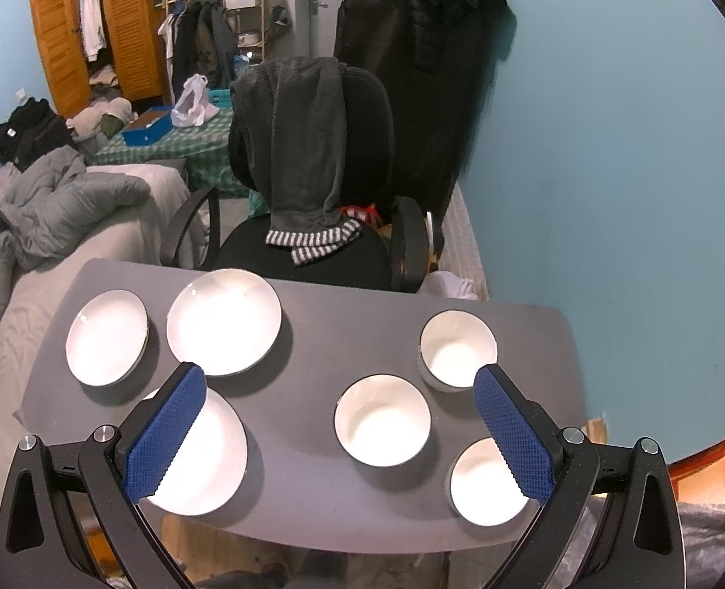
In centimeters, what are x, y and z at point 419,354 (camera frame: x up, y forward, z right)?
(-7.0, 36.4, 6.6)

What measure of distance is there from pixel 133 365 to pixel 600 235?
669 mm

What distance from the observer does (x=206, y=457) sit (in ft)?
0.977

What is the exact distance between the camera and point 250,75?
1.715ft

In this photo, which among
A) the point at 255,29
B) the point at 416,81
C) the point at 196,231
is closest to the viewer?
the point at 416,81

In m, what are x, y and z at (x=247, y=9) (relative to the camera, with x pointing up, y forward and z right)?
(1.704, 1.244, -0.667)

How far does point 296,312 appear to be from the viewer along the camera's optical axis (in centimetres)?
42.1

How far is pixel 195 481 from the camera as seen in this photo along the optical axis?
0.277 meters

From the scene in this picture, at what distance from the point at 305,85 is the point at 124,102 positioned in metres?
1.599

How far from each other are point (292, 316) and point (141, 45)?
209.2 cm

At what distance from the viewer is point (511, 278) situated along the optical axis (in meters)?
0.658

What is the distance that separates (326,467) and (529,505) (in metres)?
0.252

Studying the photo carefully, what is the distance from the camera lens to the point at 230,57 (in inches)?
51.77

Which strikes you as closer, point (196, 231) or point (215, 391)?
point (215, 391)

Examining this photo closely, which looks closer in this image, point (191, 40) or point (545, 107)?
point (545, 107)

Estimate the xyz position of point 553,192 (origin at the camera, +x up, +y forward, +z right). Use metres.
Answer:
(0.177, 0.482, 0.349)

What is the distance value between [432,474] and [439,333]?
173mm

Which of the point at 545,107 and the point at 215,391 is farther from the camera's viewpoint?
the point at 545,107

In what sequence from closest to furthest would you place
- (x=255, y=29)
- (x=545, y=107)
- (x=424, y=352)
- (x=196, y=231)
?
(x=424, y=352)
(x=545, y=107)
(x=196, y=231)
(x=255, y=29)

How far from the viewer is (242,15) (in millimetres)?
1275

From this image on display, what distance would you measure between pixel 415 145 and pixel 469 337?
70.3 cm

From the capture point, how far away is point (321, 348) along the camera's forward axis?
0.397 m

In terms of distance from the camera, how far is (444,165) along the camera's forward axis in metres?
0.953
